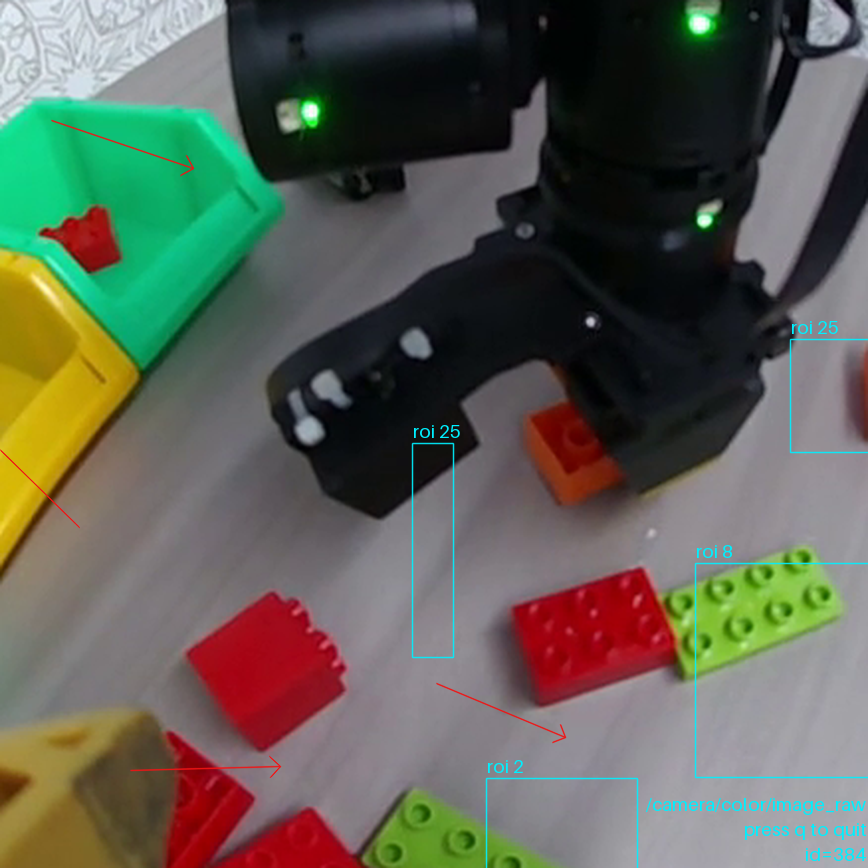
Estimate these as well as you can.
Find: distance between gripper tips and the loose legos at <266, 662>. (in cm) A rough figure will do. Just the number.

18

